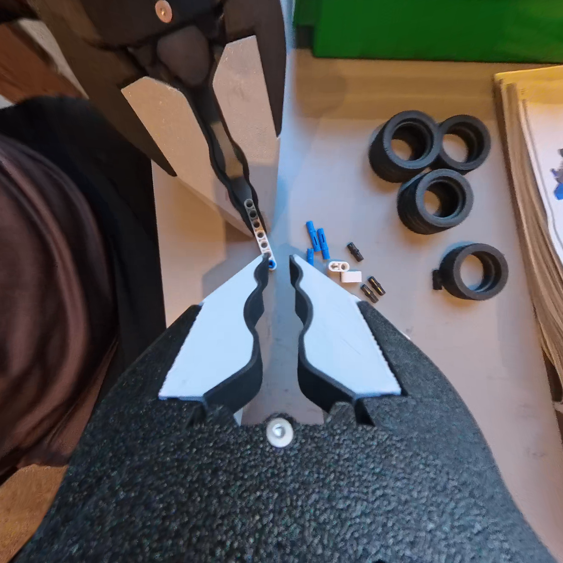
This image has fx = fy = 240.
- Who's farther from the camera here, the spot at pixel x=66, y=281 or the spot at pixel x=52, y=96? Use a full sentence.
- Seen from the camera, of the spot at pixel x=66, y=281 and the spot at pixel x=52, y=96 the further one is the spot at pixel x=52, y=96.
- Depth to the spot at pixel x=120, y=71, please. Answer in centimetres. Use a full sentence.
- Measured from the camera, the spot at pixel x=120, y=71 is 10.1 centimeters away.
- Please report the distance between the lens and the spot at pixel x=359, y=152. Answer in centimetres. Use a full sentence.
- From where the picture was taken, the spot at pixel x=359, y=152 is about 18.6 centimeters away.
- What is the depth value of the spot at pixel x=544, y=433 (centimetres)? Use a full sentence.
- The spot at pixel x=544, y=433 has a depth from the camera of 18.6 centimeters.
